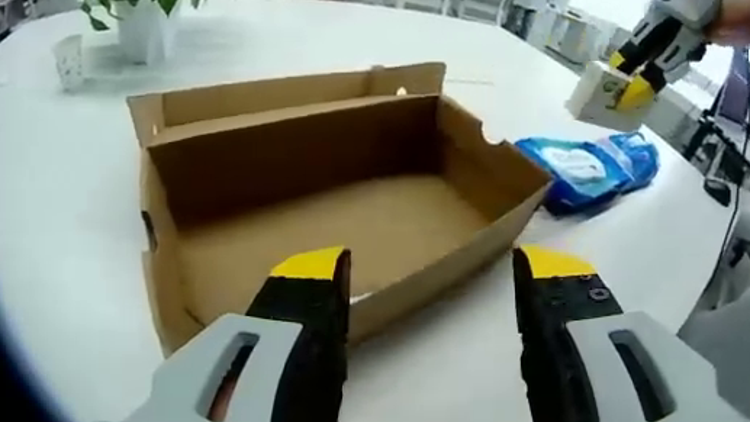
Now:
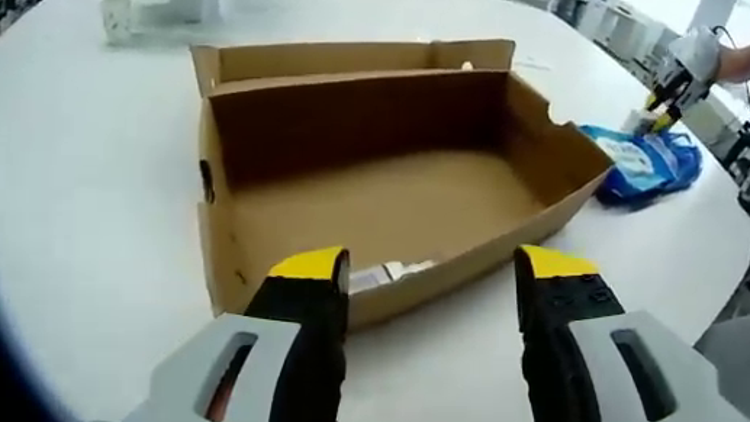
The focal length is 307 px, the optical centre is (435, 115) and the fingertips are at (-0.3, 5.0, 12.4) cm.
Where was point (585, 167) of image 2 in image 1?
[524, 183]
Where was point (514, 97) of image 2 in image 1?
[446, 120]
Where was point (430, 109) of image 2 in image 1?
[363, 140]
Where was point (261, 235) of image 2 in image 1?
[210, 275]
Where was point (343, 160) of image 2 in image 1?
[284, 196]
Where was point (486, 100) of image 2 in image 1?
[420, 125]
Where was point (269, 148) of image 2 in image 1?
[209, 191]
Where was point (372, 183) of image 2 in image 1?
[313, 216]
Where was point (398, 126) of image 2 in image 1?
[334, 159]
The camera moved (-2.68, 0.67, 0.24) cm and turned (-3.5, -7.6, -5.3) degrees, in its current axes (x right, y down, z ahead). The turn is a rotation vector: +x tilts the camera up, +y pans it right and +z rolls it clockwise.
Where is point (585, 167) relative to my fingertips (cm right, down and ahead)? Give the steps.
Match in image 1: (524, 183)
Lens distortion: too large to triangulate
Estimated depth ~ 25.5 cm
Right of the camera ~ 13.8 cm
Down from the camera ~ 4.8 cm
From the fingertips = (right, down, depth) - fingertips = (13.8, 4.8, 25.5) - (-0.3, 5.0, 12.4) = (14.1, -0.2, 13.1) cm
Between the fingers? no
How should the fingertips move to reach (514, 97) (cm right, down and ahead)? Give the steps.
Match in image 1: (446, 120)
Lens distortion: small
Corrected for the turn = (446, 120) rotated by (3.5, 7.6, 5.3) degrees = (488, 104)
Parallax in x = 488 - 514 = -26 px
Pixels from centre = 488 - 435 = 53 px
Depth = (focal length * move right - pixels from centre * move ahead) / parallax = (307 * (-2.68) - 53 * 0.24) / (-26) = (-822.76 - 12.72) / (-26) = -835.48 / (-26) = 32.1 cm
Right of the camera ~ 8.5 cm
Down from the camera ~ -1.9 cm
From the fingertips = (right, down, depth) - fingertips = (8.5, -1.9, 32.1) - (-0.3, 5.0, 12.4) = (8.8, -6.9, 19.7) cm
Between the fingers? no
